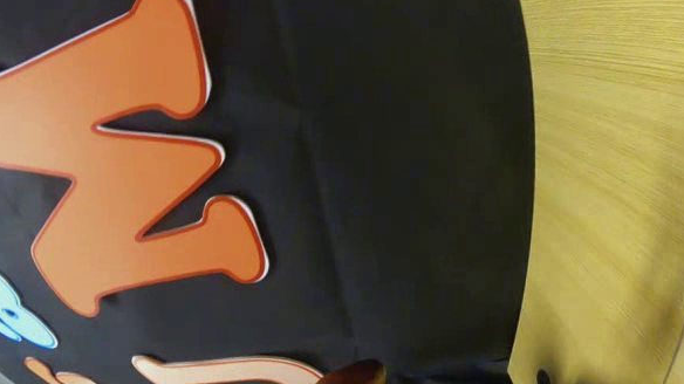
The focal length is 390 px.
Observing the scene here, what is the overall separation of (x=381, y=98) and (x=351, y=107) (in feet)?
0.103

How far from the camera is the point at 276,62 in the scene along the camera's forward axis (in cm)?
33.6

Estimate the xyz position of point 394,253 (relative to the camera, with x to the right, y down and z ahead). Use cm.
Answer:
(6.3, 8.3, 44.0)

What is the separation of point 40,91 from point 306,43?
0.292m

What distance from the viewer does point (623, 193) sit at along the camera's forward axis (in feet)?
1.009

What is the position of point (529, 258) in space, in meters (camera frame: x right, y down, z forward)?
(0.298, 0.111, 0.531)

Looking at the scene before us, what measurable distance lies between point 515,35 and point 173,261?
48.7 cm

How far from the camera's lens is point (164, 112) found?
0.328 metres

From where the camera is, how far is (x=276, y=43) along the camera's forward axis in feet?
1.083

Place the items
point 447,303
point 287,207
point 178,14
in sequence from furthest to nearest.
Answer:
point 447,303
point 287,207
point 178,14

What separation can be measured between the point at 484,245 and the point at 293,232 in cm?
25.5

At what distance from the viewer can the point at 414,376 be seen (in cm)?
59.5

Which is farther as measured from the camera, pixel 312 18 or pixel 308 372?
pixel 308 372

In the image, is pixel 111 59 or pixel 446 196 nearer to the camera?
pixel 111 59

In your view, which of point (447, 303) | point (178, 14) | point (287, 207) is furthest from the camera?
point (447, 303)

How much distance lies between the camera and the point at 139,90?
31.6 cm

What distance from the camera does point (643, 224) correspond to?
0.278m

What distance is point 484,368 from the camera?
65.8cm

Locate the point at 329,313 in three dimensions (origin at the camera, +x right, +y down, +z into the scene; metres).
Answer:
(-0.016, 0.176, 0.458)

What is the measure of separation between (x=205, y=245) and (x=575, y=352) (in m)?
0.516

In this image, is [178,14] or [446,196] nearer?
[178,14]

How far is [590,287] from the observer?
381mm

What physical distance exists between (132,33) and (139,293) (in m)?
0.342
